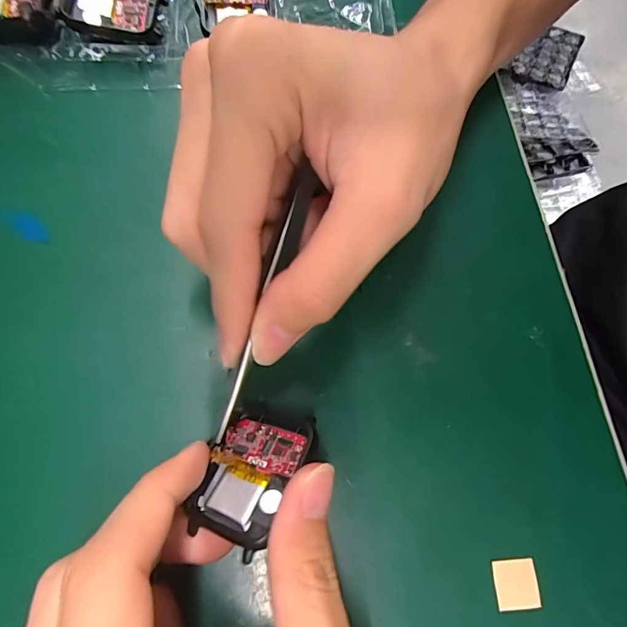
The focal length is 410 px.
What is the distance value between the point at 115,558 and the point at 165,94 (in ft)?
0.681

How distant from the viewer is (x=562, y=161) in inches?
40.24

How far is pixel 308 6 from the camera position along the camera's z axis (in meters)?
0.233

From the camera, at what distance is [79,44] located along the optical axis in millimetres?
198

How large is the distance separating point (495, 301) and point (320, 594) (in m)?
0.134

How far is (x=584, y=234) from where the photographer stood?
41.1cm

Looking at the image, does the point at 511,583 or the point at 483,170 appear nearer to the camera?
the point at 511,583

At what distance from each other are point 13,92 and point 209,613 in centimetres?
25.2

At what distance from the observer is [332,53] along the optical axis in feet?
0.388

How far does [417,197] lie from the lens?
0.430 ft

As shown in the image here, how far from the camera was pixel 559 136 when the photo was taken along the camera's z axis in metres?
1.048

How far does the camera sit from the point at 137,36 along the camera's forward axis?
205 mm

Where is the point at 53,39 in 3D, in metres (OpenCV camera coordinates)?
(-0.129, -0.136, 0.203)

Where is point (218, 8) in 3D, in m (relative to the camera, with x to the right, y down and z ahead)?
(-0.049, -0.159, 0.215)

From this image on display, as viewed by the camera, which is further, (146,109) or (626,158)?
(626,158)

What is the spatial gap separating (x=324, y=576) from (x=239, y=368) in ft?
0.224

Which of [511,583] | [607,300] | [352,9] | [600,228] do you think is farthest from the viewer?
[600,228]

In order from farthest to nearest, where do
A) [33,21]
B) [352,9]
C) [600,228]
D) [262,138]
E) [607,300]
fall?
[600,228] > [607,300] > [352,9] > [33,21] > [262,138]

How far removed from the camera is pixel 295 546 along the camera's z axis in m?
0.113

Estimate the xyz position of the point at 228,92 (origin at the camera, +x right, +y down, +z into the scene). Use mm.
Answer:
(-23, -60, 111)

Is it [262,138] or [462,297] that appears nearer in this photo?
[262,138]

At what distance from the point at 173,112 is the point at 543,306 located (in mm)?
208

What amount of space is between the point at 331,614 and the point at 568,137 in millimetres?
1247
